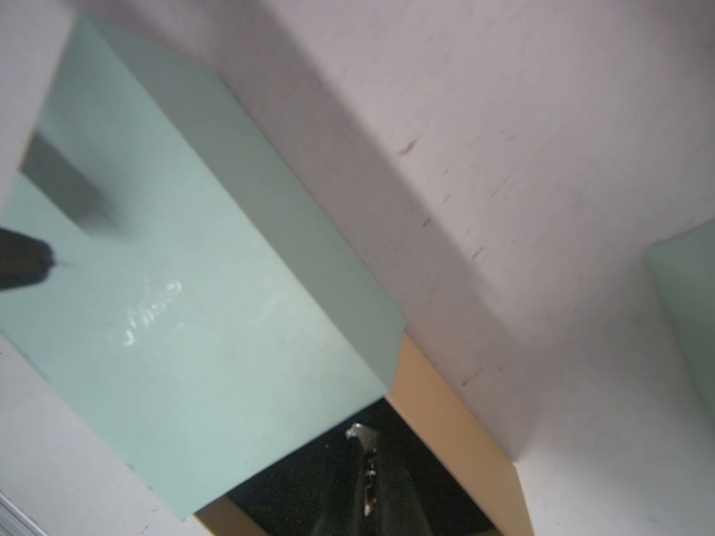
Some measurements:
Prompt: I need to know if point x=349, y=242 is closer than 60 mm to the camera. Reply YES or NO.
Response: NO

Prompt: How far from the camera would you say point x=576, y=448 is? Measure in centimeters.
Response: 9.4 cm

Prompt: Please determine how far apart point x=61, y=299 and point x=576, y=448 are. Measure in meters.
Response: 0.154 m

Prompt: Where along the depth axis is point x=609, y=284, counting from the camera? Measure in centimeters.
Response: 8.0 cm

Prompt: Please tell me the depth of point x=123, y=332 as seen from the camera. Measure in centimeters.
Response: 7.6 cm

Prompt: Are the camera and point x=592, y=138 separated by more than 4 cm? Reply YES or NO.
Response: YES

